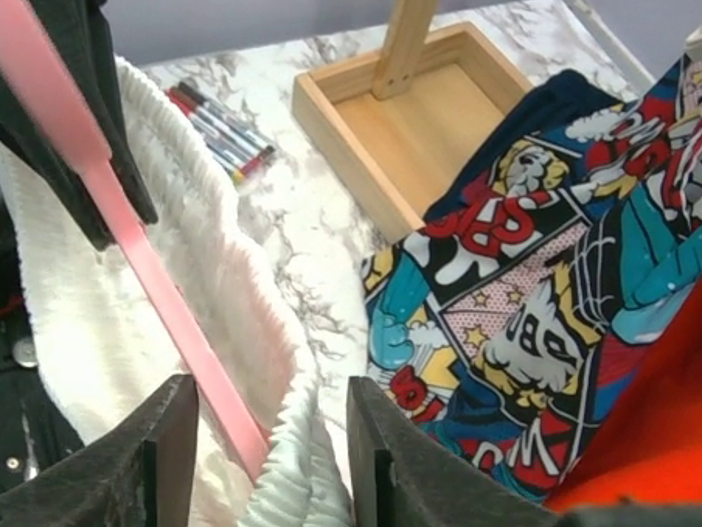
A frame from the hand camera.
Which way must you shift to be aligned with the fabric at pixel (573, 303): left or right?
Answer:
Right.
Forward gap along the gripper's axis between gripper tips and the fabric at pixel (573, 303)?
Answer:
0.141 m.
